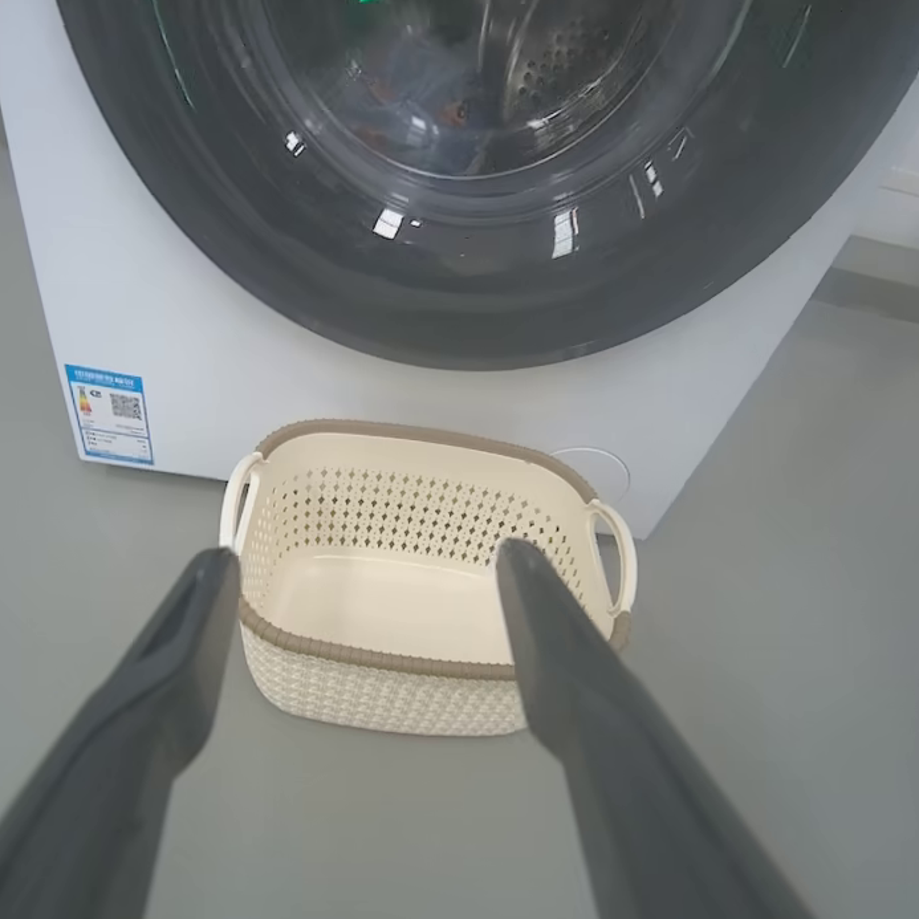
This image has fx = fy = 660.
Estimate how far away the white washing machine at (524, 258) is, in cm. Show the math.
Physical size ≈ 57.1 cm
Edge pixels: (33, 258), (832, 258)
Apparent size = 832 - 33 = 799 px
Depth = focal length * physical size / apparent size = 660 * 57.1 / 799 = 47.2 cm
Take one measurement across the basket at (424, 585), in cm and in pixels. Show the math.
Physical size ≈ 23.7 cm
Edge pixels: (408, 732), (441, 432)
Apparent size = sqrt((441 - 408)^2 + (732 - 432)^2) = 302 px
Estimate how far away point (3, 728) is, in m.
0.445
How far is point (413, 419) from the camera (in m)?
0.567
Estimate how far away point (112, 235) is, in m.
0.462
